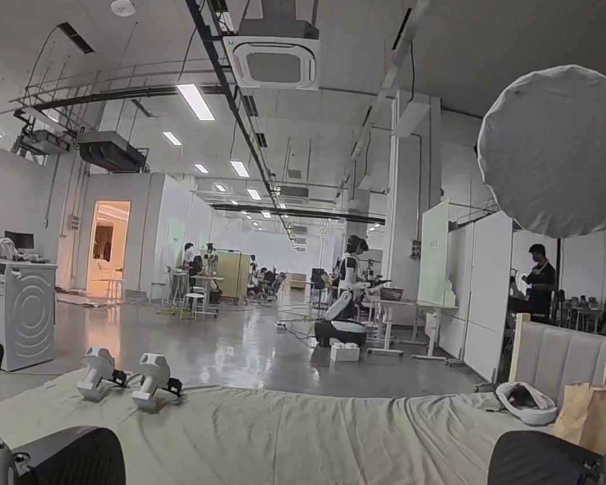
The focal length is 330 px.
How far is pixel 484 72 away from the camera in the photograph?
16.481ft

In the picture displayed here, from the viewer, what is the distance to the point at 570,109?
3.191ft

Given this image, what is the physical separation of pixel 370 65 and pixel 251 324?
5.440 metres

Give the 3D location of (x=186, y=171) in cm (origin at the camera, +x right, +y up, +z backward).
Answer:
(-293.5, 184.6, -788.6)

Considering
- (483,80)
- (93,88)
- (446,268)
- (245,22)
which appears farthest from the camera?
(93,88)

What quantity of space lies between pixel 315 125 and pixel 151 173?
4.268 meters

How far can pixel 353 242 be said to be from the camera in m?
4.668

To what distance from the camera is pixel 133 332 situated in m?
4.015

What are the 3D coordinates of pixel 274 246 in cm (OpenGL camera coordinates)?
(-67.2, -9.1, -776.5)

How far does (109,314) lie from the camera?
15.991ft

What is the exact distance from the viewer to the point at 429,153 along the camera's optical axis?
658.9 centimetres

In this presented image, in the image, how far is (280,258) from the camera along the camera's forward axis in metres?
7.720

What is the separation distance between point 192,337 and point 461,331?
3575 millimetres

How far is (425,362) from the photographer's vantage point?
3707mm

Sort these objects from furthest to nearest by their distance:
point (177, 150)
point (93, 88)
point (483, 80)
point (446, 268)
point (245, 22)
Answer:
point (177, 150) > point (93, 88) > point (483, 80) > point (446, 268) > point (245, 22)

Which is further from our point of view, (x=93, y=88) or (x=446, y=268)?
(x=93, y=88)

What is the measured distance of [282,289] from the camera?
24.428ft

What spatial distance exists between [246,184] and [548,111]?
7520 mm

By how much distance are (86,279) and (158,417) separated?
7187 millimetres

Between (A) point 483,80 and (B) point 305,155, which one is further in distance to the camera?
(B) point 305,155

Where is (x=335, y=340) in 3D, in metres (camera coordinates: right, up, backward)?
(0.421, -1.260, -4.048)

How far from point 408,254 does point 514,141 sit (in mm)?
5250

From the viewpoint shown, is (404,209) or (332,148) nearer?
(404,209)
